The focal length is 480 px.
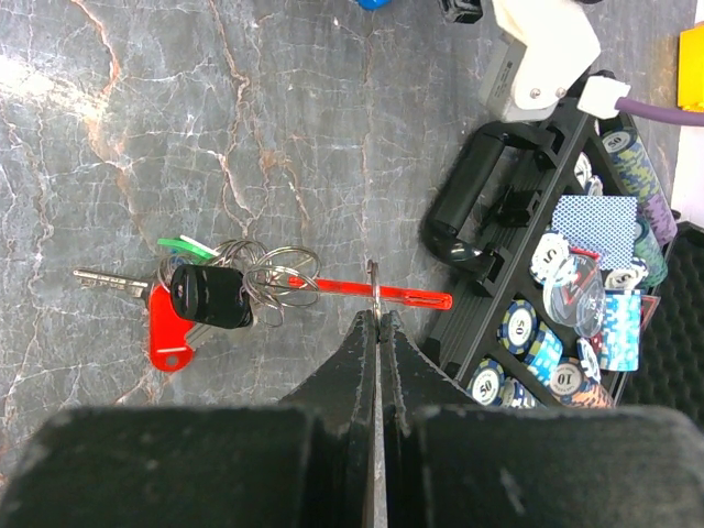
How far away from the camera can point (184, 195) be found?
262 mm

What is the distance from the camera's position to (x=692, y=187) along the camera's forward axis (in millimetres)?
618

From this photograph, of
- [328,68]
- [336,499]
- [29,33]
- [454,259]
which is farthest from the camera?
[454,259]

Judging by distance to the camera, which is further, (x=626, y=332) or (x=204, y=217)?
(x=626, y=332)

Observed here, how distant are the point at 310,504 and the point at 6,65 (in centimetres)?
25.8

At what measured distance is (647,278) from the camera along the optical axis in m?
0.44

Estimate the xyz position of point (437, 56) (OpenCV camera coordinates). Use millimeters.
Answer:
(66, -159, 361)

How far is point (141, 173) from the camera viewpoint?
0.25 meters

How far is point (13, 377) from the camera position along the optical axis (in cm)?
22.4

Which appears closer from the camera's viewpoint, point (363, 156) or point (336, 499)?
point (336, 499)

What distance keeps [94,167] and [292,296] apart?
127mm

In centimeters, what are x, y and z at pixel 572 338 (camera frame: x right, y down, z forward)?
(18.3, 6.2, 38.2)

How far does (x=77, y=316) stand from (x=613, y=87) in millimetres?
297

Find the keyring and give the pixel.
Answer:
(403, 293)

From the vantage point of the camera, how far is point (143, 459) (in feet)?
0.11

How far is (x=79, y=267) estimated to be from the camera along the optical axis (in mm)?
237

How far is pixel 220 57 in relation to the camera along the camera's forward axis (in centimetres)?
27.0

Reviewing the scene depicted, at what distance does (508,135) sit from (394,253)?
0.13m
